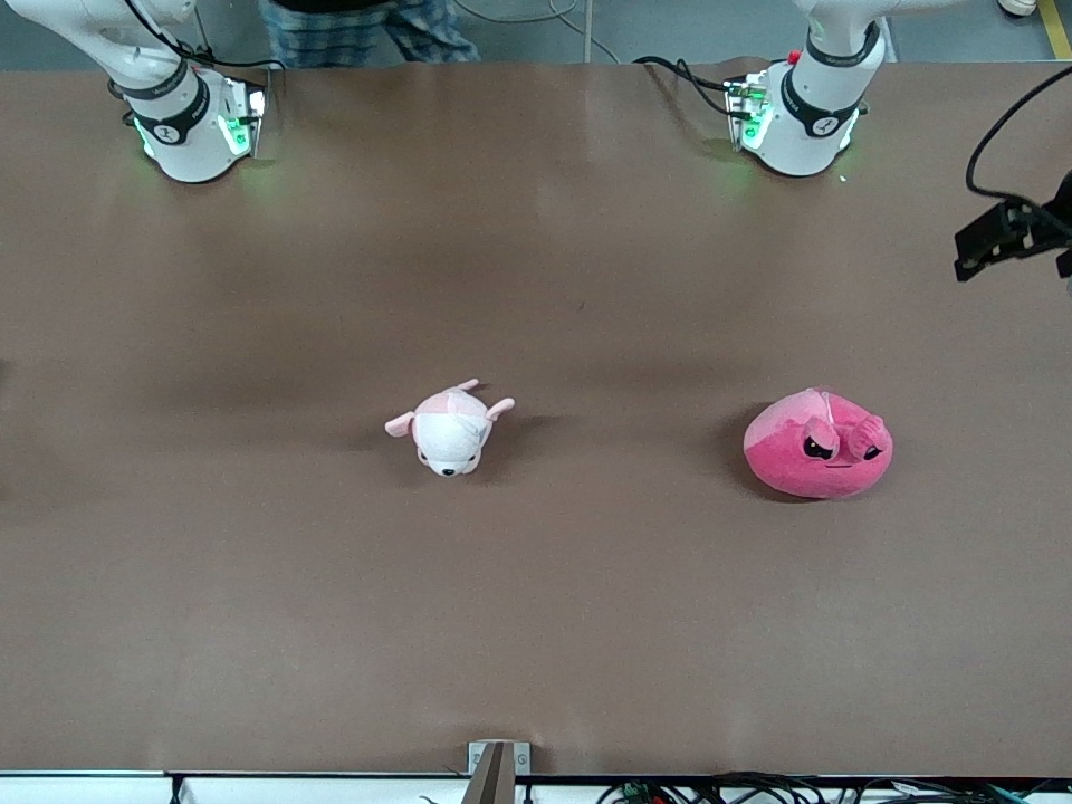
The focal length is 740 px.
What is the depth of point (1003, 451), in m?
1.096
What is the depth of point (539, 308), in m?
1.190
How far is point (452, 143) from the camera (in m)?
1.298
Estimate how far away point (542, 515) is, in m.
1.076
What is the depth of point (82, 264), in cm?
124.6
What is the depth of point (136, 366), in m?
1.175
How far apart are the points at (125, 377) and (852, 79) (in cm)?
120.0
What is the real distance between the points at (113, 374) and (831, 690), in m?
1.153
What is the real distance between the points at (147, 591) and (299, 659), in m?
0.244
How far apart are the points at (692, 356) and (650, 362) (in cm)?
6.8
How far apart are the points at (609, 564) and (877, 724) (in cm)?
39.8
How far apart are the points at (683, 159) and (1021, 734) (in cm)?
98.5
